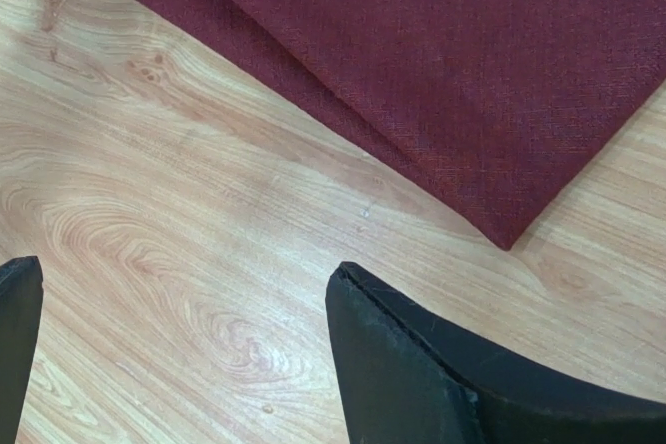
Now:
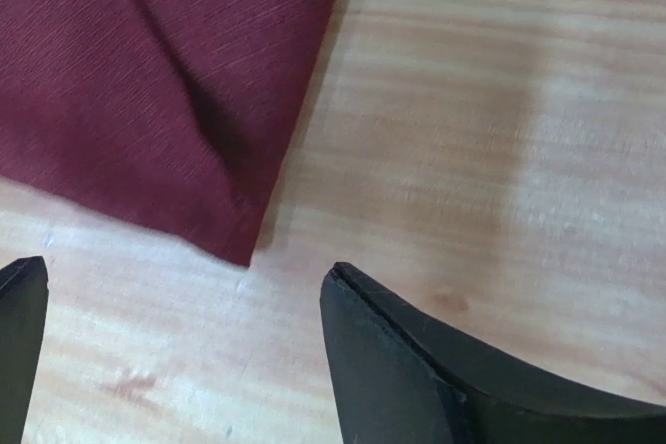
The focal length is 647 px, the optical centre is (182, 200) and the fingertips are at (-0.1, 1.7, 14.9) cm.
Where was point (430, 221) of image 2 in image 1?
out of view
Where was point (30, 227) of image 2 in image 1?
[354, 200]
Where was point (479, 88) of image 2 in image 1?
out of view
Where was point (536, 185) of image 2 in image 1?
out of view
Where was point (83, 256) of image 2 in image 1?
[392, 231]
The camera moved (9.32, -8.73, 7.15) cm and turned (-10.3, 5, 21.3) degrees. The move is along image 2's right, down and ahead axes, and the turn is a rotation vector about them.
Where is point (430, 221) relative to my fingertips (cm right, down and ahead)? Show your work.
Same point in image 1: out of view, so can't triangulate
Depth: about 17.6 cm
Right of the camera = (x - centre x) * depth / focal length = (430 - 182) * 17.6 / 647 = 6.7 cm
Down from the camera = (y - centre y) * depth / focal length = (221 - 200) * 17.6 / 647 = 0.6 cm
From the fingertips = (right, down, depth) - fingertips = (6.7, 0.6, 17.6) - (-0.1, 1.7, 14.9) = (6.8, -1.1, 2.7) cm
Between the fingers? no
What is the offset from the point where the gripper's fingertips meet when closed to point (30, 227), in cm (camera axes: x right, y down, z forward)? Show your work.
Same point in image 1: (354, 200)
Lens distortion: small
With the camera's turn undone = (354, 200) rotated by (10.3, -5, -21.3) degrees = (266, 33)
Disparity in x = 266 - 30 = 236 px
Pixels from centre = 266 - 182 = 84 px
Depth = (focal length * move right - pixels from centre * move ahead) / disparity = (647 * 9.32 - 84 * 7.15) / 236 = (6030.04 - 600.6) / 236 = 5429.44 / 236 = 23.0 cm
Right of the camera = (x - centre x) * depth / focal length = (30 - 182) * 23.0 / 647 = -5.4 cm
Down from the camera = (y - centre y) * depth / focal length = (227 - 200) * 23.0 / 647 = 1.0 cm
From the fingertips = (right, down, depth) - fingertips = (-5.4, 1.0, 23.0) - (-0.1, 1.7, 14.9) = (-5.3, -0.7, 8.1) cm
Between the fingers? no
